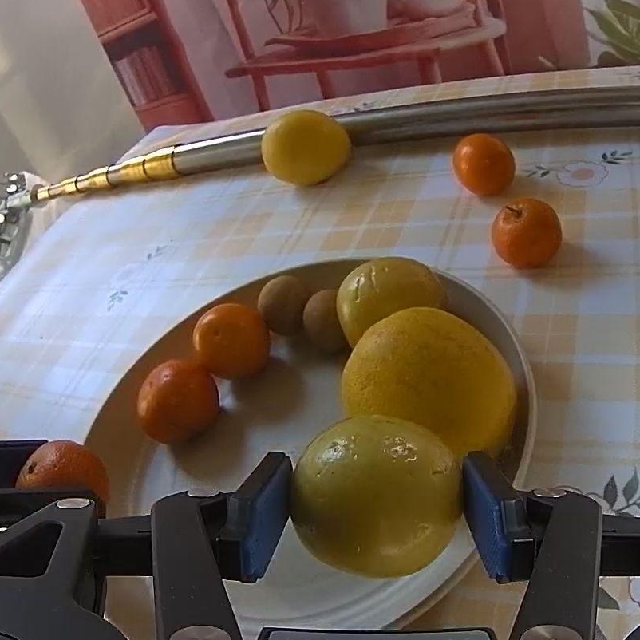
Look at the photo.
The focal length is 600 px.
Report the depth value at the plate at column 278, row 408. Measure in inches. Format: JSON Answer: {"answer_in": 10.3}
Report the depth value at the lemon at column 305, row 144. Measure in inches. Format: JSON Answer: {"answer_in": 15.5}
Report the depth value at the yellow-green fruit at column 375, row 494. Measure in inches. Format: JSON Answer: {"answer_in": 4.5}
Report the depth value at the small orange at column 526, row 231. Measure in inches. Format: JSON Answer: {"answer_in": 10.8}
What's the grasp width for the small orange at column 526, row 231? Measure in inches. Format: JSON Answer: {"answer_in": 1.4}
